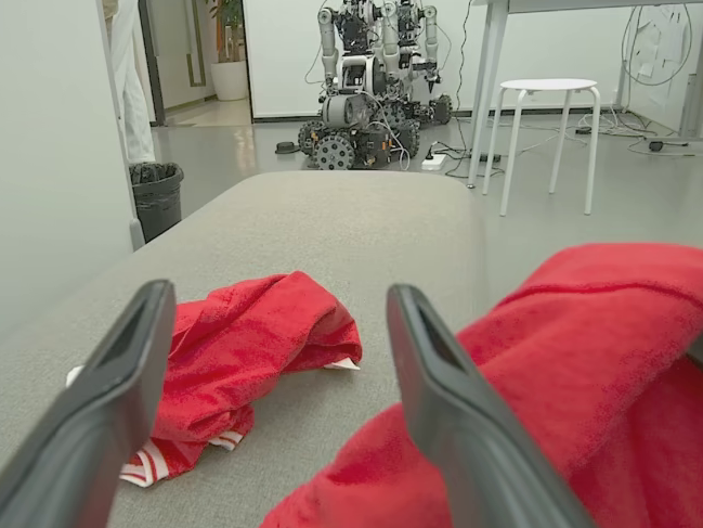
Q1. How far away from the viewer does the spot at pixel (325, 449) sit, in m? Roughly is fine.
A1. ~0.39m

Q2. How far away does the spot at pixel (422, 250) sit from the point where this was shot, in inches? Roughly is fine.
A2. ~30in

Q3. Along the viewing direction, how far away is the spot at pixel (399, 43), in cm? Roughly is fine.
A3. ~326cm

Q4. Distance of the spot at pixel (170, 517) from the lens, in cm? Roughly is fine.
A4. ~33cm

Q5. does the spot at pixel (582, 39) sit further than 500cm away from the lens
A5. Nope

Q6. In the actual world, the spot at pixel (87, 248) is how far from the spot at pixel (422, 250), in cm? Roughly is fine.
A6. ~80cm

